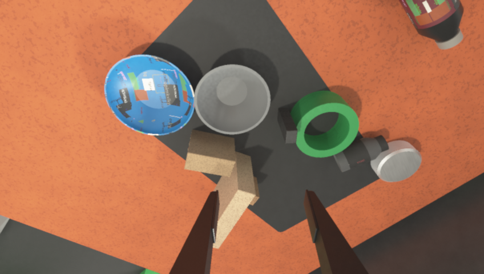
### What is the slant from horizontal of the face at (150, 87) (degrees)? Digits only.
0

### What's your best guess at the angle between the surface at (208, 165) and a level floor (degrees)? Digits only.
0

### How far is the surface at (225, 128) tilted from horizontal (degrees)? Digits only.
65

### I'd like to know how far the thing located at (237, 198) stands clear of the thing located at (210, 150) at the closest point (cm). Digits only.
1.0

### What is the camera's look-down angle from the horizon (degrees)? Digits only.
56

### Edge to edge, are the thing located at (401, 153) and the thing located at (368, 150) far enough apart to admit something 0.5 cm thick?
yes

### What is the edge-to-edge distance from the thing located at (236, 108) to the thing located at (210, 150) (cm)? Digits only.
3.4

